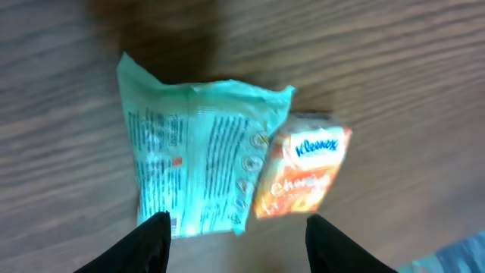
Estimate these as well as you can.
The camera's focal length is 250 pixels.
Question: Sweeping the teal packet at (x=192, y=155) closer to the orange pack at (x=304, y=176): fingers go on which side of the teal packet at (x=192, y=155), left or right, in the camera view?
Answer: left

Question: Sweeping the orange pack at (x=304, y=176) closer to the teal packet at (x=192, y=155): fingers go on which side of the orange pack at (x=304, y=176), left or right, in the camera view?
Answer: right

